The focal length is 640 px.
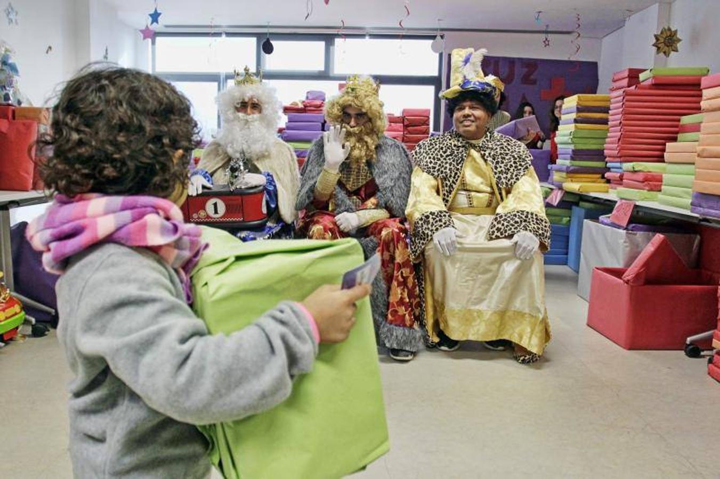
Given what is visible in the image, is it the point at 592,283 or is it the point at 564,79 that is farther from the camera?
the point at 564,79

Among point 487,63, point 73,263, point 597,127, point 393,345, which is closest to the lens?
point 73,263

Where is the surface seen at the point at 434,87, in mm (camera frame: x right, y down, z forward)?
(1008, -2069, 8648)

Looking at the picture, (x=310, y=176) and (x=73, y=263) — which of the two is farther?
(x=310, y=176)

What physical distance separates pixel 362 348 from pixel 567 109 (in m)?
4.40

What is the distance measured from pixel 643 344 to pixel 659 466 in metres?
1.28

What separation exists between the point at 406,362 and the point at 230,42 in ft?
22.8

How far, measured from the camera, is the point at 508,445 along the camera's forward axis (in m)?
2.12

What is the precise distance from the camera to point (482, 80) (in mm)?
3246

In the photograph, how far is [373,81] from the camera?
354cm

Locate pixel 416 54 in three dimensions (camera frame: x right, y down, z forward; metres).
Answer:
(0.77, -2.52, 8.63)

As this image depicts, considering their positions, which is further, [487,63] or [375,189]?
[487,63]

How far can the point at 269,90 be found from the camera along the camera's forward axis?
12.4 ft

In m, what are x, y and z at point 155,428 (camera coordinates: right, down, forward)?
(-0.28, 0.26, 0.87)

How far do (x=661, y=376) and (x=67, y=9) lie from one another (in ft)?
21.8

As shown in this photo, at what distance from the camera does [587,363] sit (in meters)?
2.96

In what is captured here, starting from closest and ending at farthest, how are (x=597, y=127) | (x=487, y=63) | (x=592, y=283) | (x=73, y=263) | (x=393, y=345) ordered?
(x=73, y=263)
(x=393, y=345)
(x=592, y=283)
(x=597, y=127)
(x=487, y=63)

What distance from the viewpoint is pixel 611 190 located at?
4.44m

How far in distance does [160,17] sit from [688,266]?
6.67 m

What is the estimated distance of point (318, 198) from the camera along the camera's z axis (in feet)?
11.1

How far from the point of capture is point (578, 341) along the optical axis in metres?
3.30

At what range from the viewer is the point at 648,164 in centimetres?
366

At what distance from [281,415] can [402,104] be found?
815 centimetres
